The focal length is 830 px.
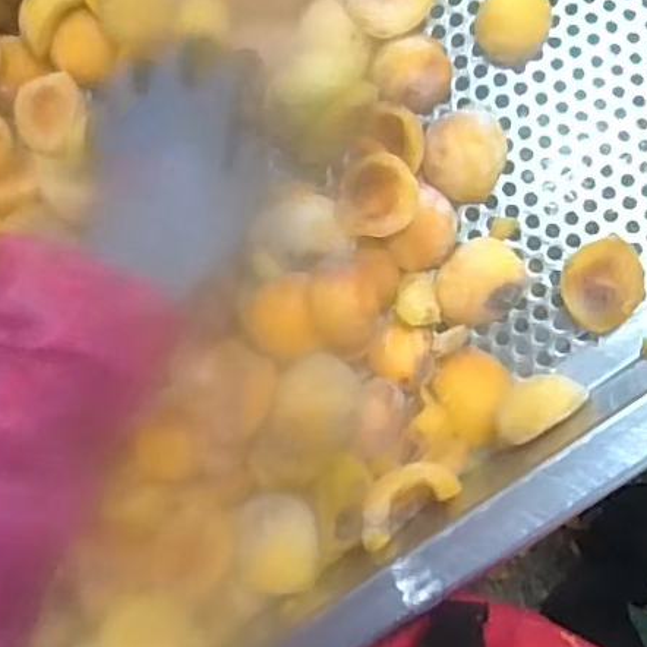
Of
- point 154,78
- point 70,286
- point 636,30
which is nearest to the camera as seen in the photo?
point 70,286

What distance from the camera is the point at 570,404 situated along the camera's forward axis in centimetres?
48.5

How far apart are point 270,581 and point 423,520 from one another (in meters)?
0.100

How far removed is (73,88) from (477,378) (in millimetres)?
340

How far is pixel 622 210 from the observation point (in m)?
0.540

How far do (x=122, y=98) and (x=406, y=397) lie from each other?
254 millimetres

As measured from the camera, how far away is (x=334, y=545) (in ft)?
1.705

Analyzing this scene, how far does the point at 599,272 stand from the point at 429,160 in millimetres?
133

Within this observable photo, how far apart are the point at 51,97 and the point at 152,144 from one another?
6.20 inches

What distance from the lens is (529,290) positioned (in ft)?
1.797

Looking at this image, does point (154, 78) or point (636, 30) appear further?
point (636, 30)

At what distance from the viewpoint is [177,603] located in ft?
1.787

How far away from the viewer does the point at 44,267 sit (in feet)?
1.318

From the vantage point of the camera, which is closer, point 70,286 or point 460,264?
point 70,286

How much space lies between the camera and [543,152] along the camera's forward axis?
551 mm

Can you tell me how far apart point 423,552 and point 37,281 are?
0.768ft

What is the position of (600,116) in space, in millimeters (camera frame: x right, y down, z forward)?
(188, -140, 542)

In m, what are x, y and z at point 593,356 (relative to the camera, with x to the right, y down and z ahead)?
(0.179, 0.022, 0.540)

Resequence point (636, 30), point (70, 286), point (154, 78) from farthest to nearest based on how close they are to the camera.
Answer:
point (636, 30) → point (154, 78) → point (70, 286)

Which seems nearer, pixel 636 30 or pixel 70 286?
pixel 70 286

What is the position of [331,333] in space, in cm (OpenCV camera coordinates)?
(0.6, 0.5, 50.2)

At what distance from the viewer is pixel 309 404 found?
1.665 ft

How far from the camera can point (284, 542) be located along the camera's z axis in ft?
1.723
